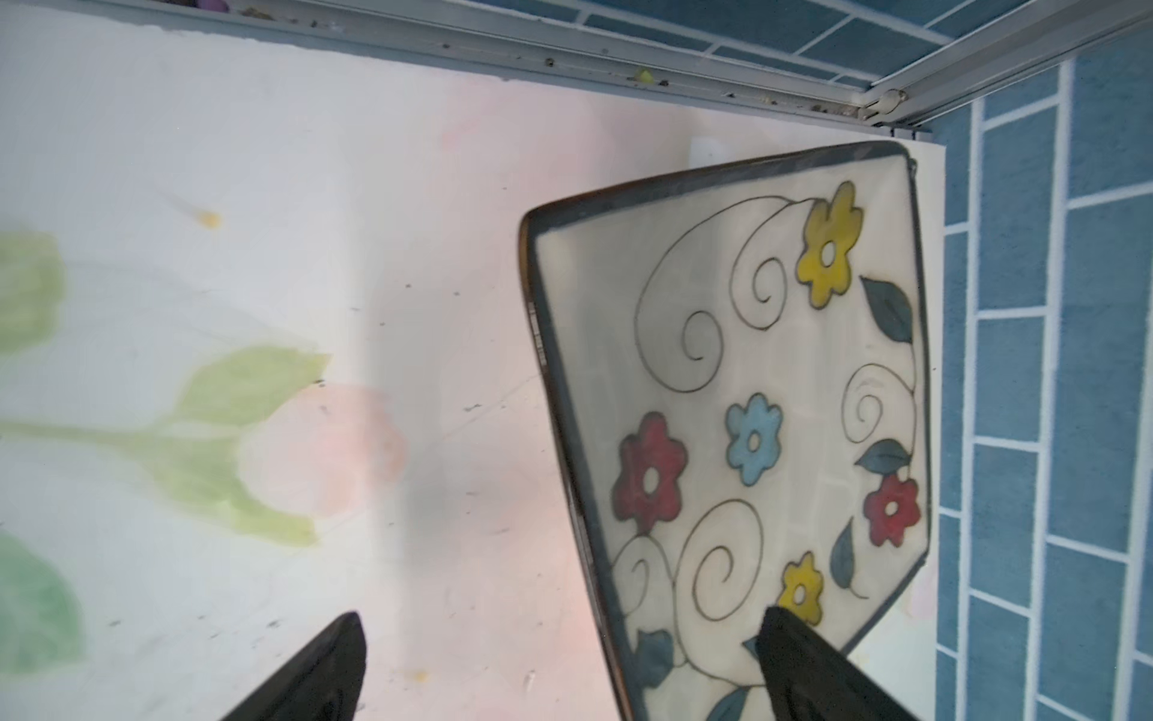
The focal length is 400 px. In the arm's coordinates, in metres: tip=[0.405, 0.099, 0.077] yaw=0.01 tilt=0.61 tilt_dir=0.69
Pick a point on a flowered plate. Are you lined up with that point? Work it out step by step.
Flowered plate: pixel (726, 296)
Going straight down, the gripper lands at: (471, 522)
Error right in the picture ~ 0.090 m
Error up in the picture ~ 0.079 m
Picture right, in the arm's axes = (cos(yaw), sin(yaw)) = (cos(0.01), sin(0.01)) = (1.000, 0.010)
Picture up, in the arm's axes = (-sin(yaw), cos(yaw)) = (-0.010, 1.000)
Move = error right * picture right + error up * picture up = 0.090 * (1.000, 0.010) + 0.079 * (-0.010, 1.000) = (0.089, 0.080) m
Goal = tip + move = (0.405, 0.099) + (0.089, 0.080) = (0.494, 0.179) m
Distance to move = sqrt(0.089**2 + 0.080**2) = 0.120 m
Lined up (within 0.02 m)? 0.120 >= 0.02, so no
